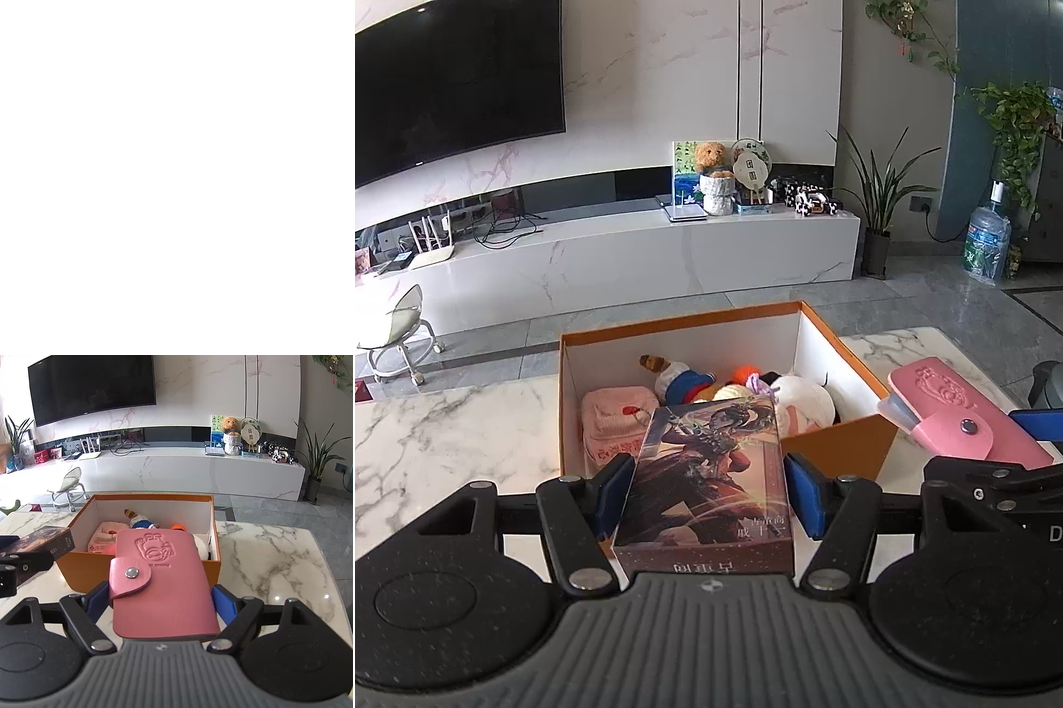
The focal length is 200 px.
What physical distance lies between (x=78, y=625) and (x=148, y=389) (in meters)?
1.62

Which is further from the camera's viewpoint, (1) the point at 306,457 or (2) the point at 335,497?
(2) the point at 335,497

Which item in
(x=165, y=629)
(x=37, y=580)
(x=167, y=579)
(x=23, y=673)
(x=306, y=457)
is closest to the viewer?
(x=23, y=673)

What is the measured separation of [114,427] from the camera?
1555 millimetres

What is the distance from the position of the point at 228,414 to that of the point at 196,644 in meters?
1.71

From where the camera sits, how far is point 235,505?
1438 millimetres

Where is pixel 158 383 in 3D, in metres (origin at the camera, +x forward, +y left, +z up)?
(1.295, 0.122, 1.172)

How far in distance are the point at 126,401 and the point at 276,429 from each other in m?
1.23

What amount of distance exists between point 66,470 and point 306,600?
6.109ft

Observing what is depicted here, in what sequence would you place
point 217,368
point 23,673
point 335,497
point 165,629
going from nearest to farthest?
point 23,673 → point 165,629 → point 217,368 → point 335,497

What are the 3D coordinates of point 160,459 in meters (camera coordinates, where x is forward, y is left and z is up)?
(1.460, 0.118, 0.539)

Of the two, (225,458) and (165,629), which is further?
(225,458)

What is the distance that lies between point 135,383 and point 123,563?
1595 millimetres

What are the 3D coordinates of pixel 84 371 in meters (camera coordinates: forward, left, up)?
(1.131, 0.709, 1.305)

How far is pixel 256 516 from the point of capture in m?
1.32

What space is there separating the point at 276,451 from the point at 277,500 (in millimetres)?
394

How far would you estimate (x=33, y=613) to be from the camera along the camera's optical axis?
2.55 inches

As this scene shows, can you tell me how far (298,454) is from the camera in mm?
1493

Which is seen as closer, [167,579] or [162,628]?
[162,628]

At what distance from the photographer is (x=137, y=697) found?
0.04 meters

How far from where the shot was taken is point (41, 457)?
1.63m

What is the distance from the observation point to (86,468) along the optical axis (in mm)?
1539

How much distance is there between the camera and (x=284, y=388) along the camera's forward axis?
3.814 feet
